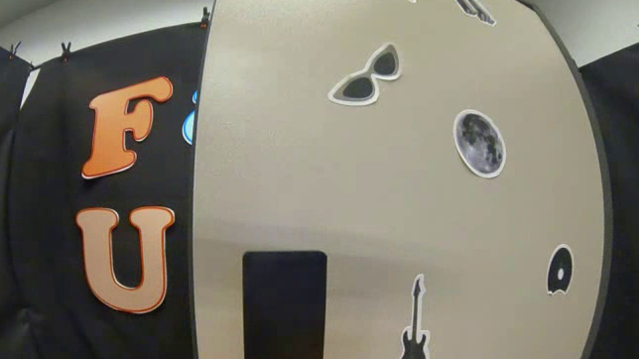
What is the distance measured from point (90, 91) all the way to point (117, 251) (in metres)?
0.098

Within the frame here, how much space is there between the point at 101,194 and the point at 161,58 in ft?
0.277

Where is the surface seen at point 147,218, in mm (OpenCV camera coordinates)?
(-70, 16, 118)

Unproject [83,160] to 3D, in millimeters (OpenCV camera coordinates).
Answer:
(-107, -17, 123)

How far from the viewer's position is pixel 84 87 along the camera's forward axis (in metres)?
0.135

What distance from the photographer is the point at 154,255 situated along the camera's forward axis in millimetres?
115

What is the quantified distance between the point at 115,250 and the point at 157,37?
0.431 ft

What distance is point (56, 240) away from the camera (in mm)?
112

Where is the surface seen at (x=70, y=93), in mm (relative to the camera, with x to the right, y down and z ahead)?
(-128, -63, 133)

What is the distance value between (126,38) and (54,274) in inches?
5.99

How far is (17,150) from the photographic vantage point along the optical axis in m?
0.117

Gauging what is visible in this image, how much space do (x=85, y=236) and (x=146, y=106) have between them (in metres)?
0.073

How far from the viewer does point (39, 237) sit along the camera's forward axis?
0.110 meters

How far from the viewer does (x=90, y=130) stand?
12.7 cm

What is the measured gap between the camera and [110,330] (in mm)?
105

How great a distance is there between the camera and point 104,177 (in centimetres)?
12.2

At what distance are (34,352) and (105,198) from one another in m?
0.100

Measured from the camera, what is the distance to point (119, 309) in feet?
0.353
